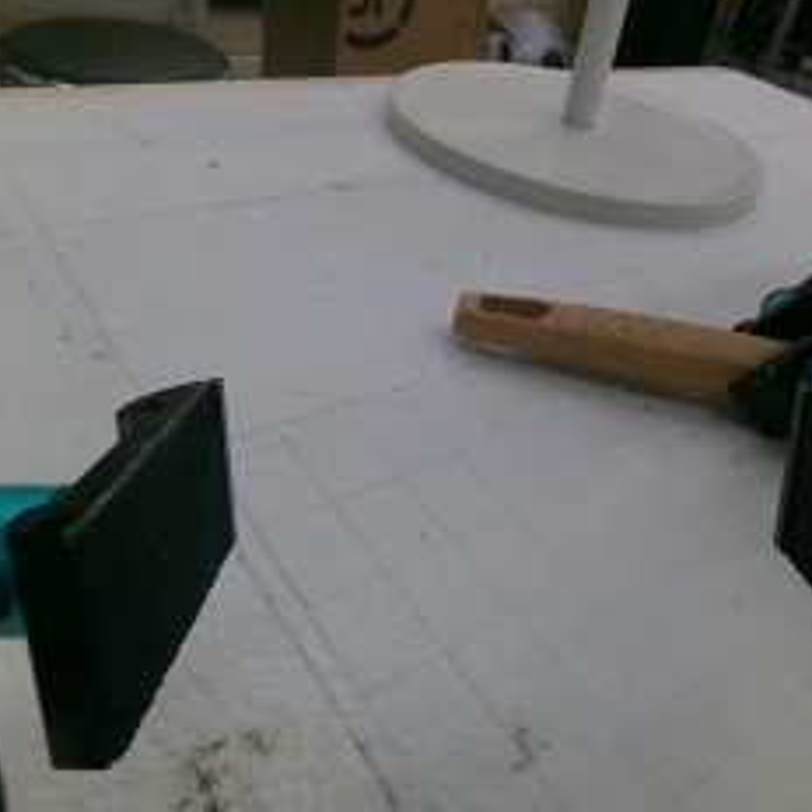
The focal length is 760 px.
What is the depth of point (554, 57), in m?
2.476
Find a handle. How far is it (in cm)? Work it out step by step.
Location: (666, 355)
Edges: (458, 316), (750, 370)
Apparent size = √((750 - 458)² + (370 - 316)²) = 297 px
Physical size ≈ 9.5 cm
Depth = focal length × physical size / apparent size = 760 × 9.5 / 297 = 24.3 cm
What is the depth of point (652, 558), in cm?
19.1
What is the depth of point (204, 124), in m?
0.380
